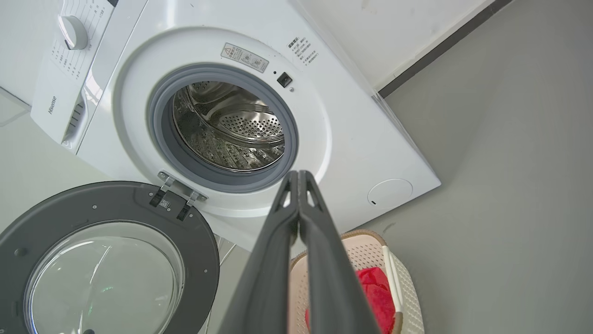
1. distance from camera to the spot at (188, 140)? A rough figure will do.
Estimated at 62 cm.
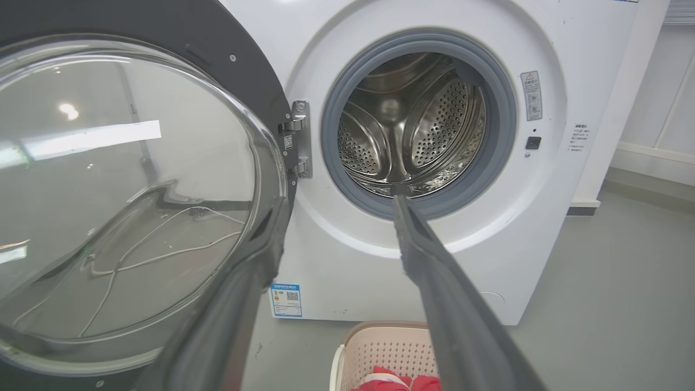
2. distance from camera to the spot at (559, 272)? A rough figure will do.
Estimated at 84 cm.
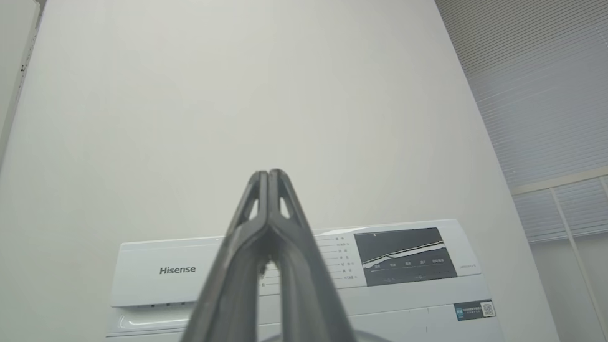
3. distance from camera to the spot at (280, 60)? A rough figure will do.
Estimated at 131 cm.
